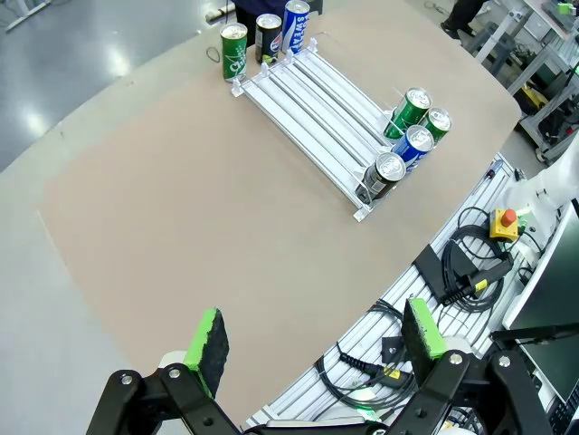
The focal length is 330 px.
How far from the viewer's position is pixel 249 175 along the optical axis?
60.4 cm

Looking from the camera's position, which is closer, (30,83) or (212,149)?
(212,149)

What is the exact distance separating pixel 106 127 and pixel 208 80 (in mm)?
1257

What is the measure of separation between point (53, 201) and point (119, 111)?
131.1 cm

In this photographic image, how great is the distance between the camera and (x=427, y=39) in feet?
2.68

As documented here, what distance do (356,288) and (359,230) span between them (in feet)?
0.35

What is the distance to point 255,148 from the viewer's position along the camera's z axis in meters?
0.62

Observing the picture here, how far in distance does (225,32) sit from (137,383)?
2.031 ft

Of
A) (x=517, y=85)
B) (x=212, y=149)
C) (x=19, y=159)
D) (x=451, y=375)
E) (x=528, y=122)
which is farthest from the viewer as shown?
(x=528, y=122)

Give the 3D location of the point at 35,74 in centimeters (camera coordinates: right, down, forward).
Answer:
(-178.6, -103.4, 164.7)

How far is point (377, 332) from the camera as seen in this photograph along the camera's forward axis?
687mm

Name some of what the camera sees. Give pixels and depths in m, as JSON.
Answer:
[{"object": "red emergency button", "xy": [507, 221], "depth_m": 0.719}]

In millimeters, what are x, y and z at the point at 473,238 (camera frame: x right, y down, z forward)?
(502, 47, 796)

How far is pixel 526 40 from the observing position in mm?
2266

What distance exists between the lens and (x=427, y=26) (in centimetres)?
84.0

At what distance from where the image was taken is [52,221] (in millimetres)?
528

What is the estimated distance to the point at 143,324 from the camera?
502 millimetres

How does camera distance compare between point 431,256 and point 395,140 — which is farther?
point 431,256
